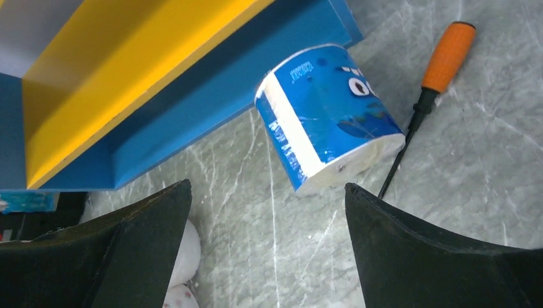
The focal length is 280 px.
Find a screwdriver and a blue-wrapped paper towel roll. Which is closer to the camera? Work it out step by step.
Screwdriver: at (451, 51), depth: about 25.6 cm
Blue-wrapped paper towel roll: at (334, 131), depth: about 21.7 cm
Depths: 21.7 < 25.6
Closer to the camera: blue-wrapped paper towel roll
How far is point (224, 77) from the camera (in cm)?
41.3
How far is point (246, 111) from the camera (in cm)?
39.9
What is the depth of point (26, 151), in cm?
42.6
